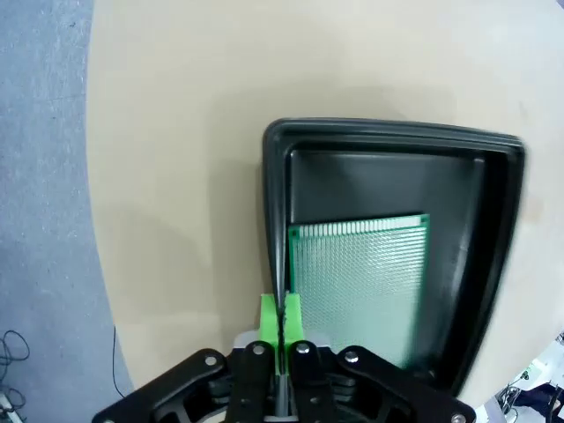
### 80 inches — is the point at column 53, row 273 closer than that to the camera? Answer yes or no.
yes

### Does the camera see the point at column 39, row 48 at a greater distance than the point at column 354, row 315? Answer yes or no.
yes

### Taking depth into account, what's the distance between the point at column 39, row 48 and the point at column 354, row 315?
44.8 inches

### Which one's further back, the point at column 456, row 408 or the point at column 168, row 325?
the point at column 168, row 325

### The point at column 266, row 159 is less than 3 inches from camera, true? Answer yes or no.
no

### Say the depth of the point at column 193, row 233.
5.8 inches

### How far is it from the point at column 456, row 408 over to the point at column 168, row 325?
5.4 inches

